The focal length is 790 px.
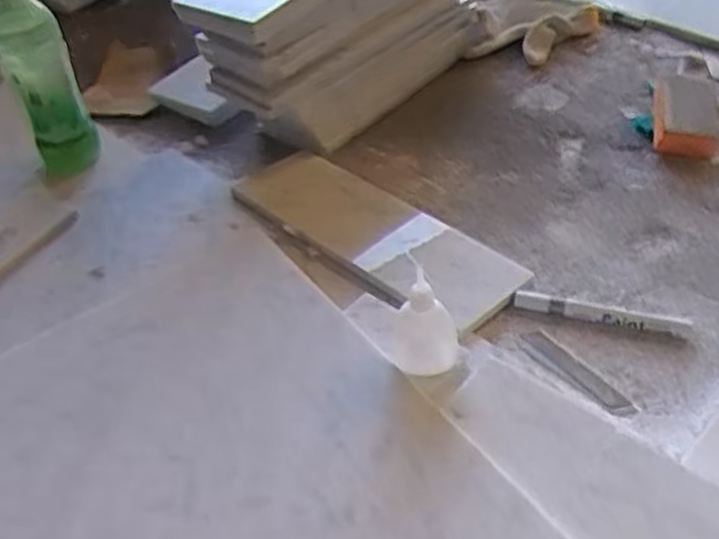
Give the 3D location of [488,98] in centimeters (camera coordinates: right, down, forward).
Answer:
(14.8, -19.6, 89.8)

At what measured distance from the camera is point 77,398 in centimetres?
55.7

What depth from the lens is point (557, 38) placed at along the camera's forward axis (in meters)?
0.931

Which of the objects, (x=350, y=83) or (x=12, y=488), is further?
(x=350, y=83)

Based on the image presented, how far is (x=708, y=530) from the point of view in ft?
1.501

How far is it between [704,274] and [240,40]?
483 mm

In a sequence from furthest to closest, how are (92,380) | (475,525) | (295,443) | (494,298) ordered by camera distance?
(494,298) → (92,380) → (295,443) → (475,525)

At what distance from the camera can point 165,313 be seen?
611 millimetres

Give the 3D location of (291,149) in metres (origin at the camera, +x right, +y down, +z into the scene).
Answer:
(-0.074, -0.129, 0.851)

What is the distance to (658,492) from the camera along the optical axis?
0.478 m

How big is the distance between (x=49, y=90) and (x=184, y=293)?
348mm

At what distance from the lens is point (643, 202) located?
740 mm

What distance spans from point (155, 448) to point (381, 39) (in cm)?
49.5

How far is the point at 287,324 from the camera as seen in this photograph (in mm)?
588

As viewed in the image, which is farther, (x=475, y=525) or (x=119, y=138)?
(x=119, y=138)

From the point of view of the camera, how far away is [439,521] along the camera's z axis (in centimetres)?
45.8

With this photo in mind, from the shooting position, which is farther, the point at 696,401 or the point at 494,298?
the point at 494,298

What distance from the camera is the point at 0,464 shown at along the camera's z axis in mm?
524

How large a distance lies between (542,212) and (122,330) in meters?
0.399

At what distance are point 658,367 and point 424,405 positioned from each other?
8.08 inches

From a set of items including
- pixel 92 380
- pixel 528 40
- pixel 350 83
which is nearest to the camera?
pixel 92 380

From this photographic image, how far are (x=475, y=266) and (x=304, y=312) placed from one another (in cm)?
18.2

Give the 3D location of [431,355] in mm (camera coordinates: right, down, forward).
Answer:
(49, 59, 538)
